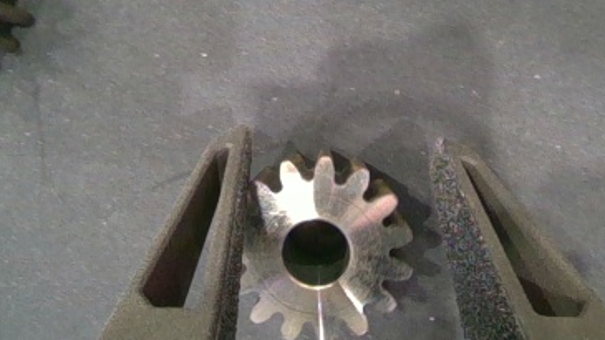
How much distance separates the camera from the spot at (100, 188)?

14.1 cm

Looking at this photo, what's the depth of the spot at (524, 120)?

13.7 cm

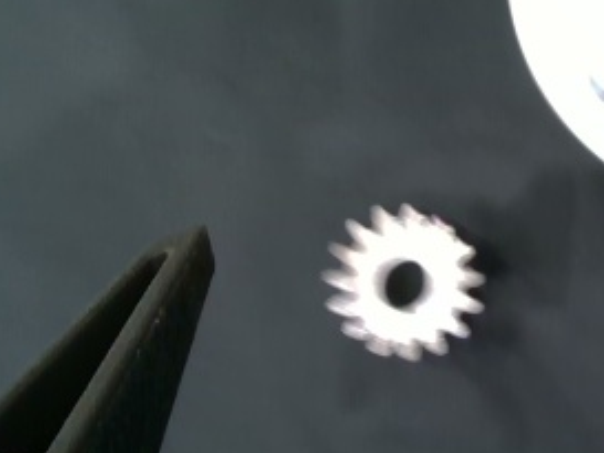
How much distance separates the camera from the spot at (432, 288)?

19.6 cm

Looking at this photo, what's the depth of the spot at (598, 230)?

20.4 cm

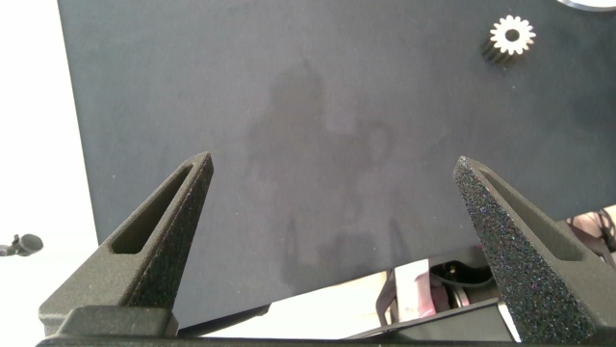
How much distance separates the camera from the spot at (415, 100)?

34.3 cm

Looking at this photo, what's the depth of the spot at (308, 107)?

35.5 cm

